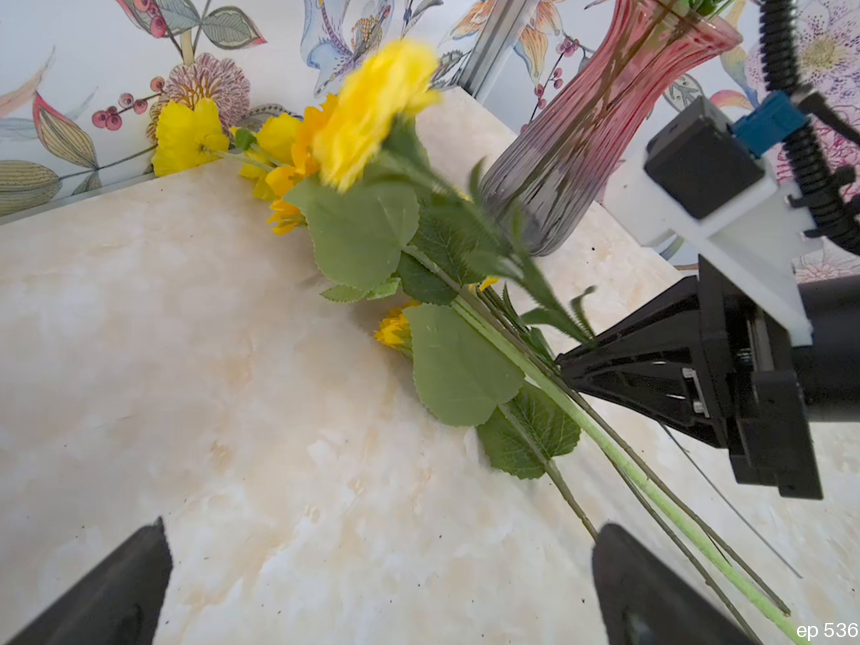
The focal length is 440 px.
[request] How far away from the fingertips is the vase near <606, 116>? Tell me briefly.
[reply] Right now, the vase near <606, 116> is 0.365 meters from the gripper tips.
